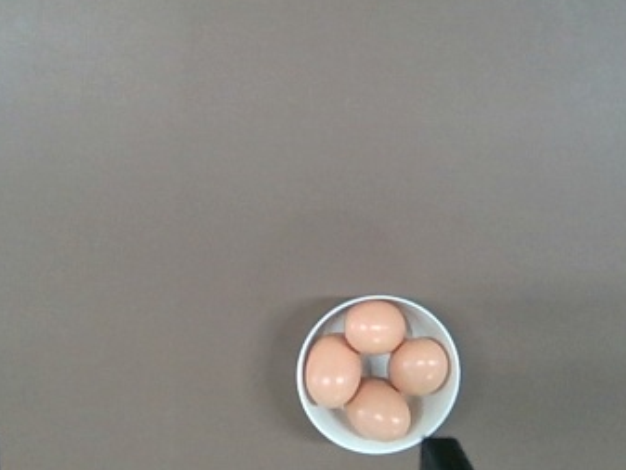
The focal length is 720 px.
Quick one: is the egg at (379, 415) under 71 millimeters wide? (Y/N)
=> Y
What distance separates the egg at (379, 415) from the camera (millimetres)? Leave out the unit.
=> 522
